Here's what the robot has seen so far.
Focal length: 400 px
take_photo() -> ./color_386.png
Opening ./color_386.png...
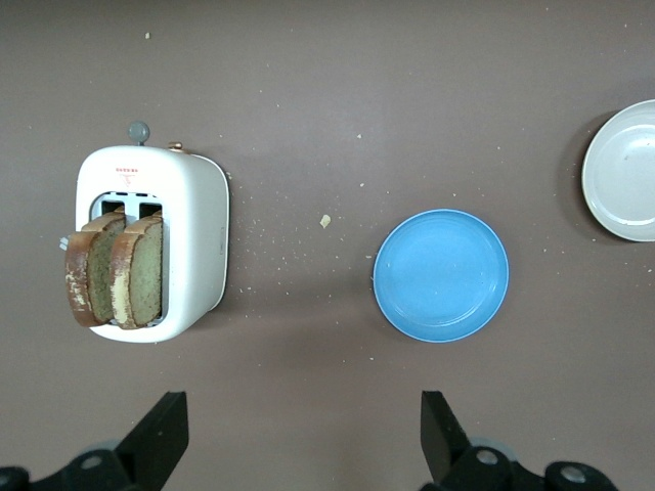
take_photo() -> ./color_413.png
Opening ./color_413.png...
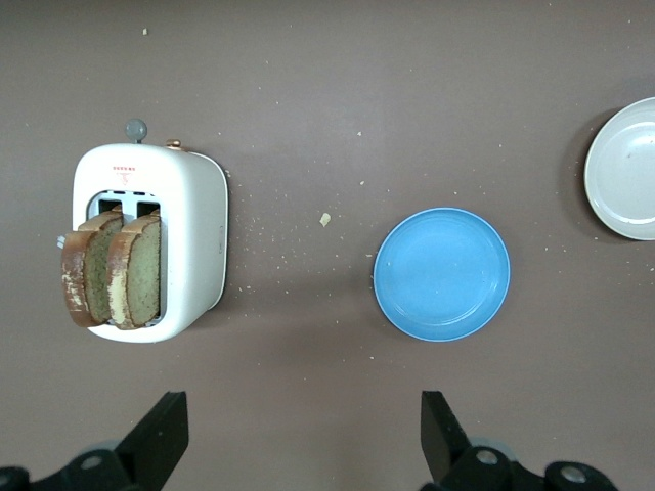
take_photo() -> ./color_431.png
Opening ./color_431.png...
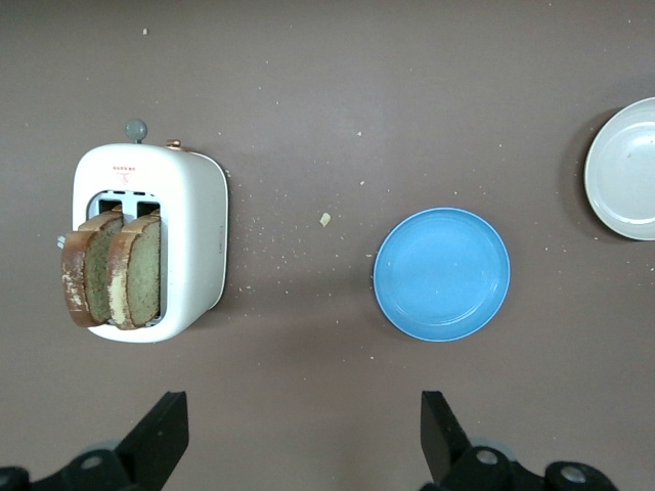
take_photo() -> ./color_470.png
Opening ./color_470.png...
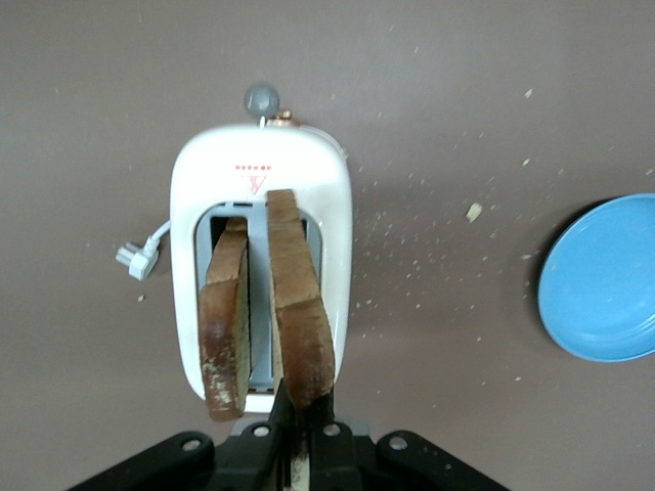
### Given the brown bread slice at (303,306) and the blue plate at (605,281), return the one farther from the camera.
the blue plate

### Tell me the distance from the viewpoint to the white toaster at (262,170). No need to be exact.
258 mm

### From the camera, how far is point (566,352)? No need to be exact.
483 mm

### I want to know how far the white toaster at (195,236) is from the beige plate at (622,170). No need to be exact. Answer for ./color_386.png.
586 mm

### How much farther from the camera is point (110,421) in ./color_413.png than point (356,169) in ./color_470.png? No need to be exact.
211 mm

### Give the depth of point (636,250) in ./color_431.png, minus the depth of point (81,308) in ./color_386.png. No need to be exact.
218 mm

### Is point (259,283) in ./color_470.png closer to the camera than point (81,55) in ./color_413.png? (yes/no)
yes

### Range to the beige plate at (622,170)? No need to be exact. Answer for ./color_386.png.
557 mm

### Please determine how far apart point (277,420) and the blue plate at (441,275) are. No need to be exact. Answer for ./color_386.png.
346 mm

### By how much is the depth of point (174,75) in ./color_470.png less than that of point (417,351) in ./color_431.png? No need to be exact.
222 mm

